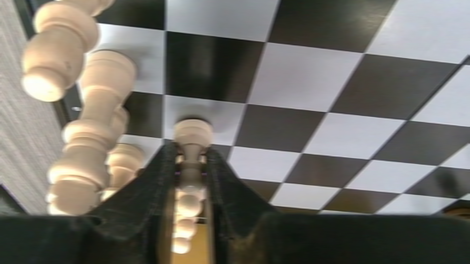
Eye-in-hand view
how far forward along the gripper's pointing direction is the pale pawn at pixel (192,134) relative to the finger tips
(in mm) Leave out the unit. 7
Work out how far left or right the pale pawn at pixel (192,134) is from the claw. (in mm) right 1
